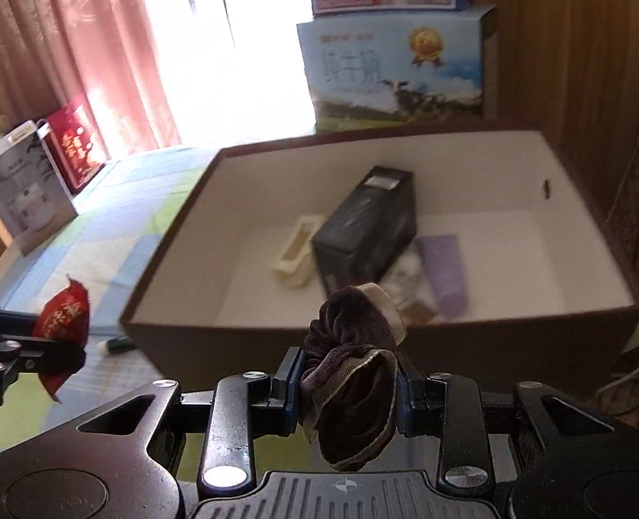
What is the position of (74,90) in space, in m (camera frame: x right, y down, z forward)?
(-1.063, -0.720, 1.448)

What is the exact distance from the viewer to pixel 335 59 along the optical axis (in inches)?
21.87

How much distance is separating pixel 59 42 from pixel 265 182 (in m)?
1.558

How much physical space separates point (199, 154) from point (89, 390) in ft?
1.623

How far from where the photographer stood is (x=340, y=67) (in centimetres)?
56.0

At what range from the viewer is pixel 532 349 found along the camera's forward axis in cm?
22.3

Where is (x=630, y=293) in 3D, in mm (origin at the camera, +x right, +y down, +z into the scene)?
(193, 21, 204)

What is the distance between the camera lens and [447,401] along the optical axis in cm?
8.3

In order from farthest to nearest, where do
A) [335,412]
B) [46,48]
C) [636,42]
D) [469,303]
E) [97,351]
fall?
1. [46,48]
2. [636,42]
3. [97,351]
4. [469,303]
5. [335,412]

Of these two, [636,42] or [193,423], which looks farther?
[636,42]

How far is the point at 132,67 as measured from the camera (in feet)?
4.613

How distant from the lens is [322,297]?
1.342 ft

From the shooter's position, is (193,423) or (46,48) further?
(46,48)

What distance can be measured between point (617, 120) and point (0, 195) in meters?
1.134

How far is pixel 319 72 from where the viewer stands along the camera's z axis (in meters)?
0.583

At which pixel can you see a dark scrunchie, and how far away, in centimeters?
[352,385], 11.1 centimeters

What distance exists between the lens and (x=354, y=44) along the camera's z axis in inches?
20.76

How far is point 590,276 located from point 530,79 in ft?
1.697
